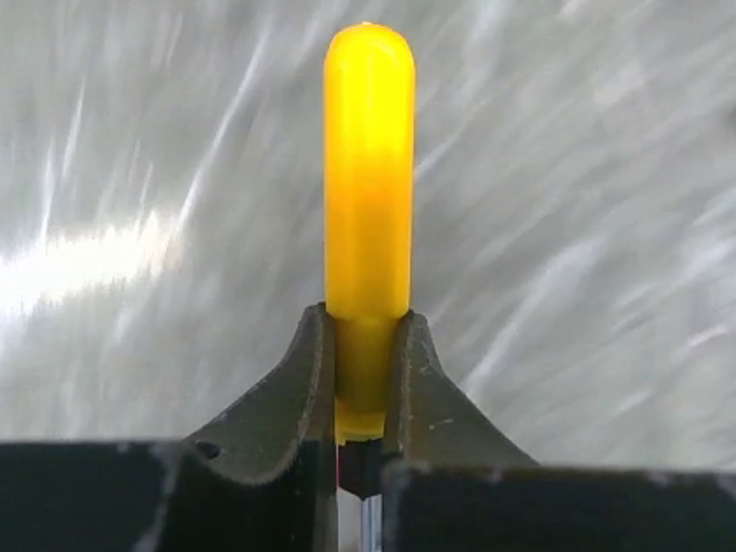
Which sits further from the lens, the point at (130,63) or the point at (342,346)?
Answer:
It would be the point at (130,63).
What's the 3D distance the point at (640,330) to the point at (88,11)?
Answer:
My estimate is 0.252 metres.
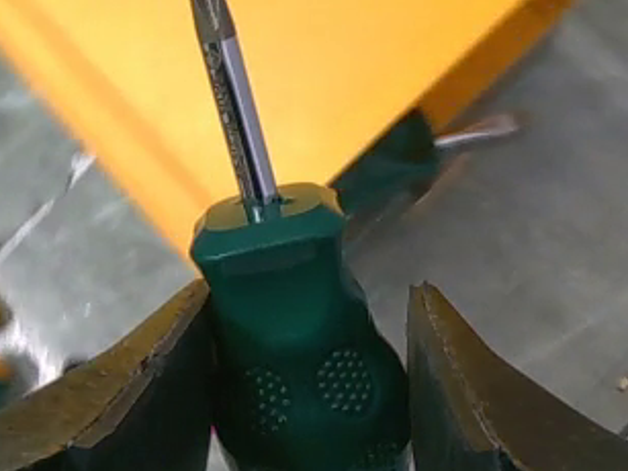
Which sits further from the lens, the point at (543,365) or the point at (510,29)?
Answer:
It would be the point at (543,365).
What's the 3D distance the point at (510,29) to the point at (82,408)?
Answer:
My estimate is 0.237 metres.
